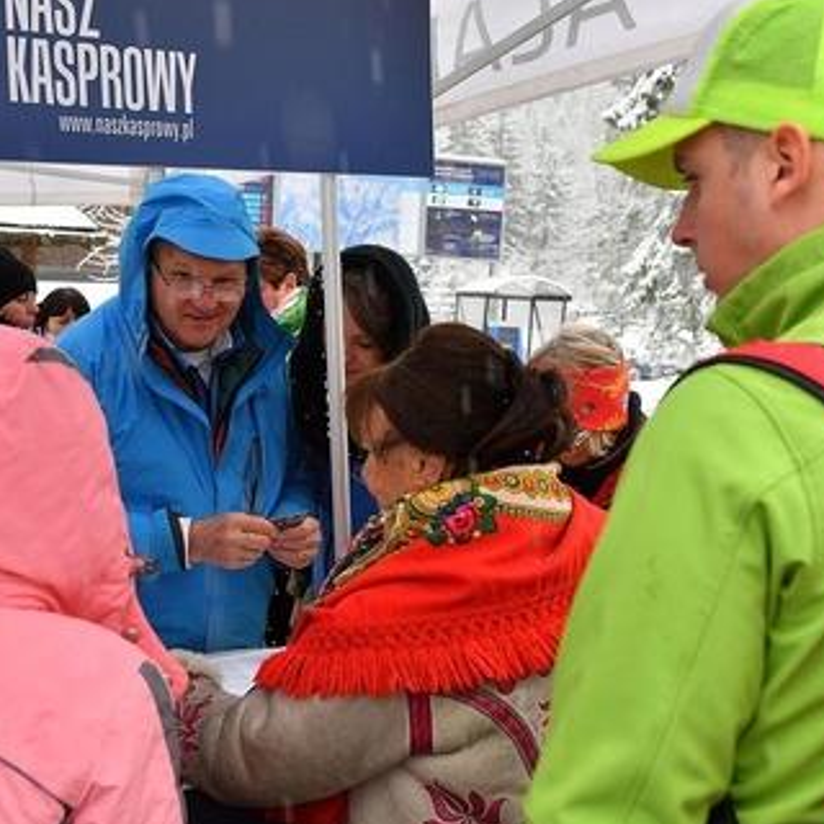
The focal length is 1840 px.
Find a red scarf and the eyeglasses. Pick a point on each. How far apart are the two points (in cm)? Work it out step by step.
Red scarf: at (441, 601), depth: about 196.0 cm
Eyeglasses: at (196, 287), depth: about 258.1 cm
Difference across the image: about 49.0 cm
Depth difference = 258.1 - 196.0 = 62.1 cm
Straight-line distance = sqrt(difference across the image^2 + depth difference^2) = sqrt(49.0^2 + 62.1^2) = 79.1 cm
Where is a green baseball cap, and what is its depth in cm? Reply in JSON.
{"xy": [796, 78], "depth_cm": 156.6}
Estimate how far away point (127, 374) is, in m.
2.545
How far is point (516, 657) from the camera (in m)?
1.951
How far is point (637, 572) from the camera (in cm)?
151.4
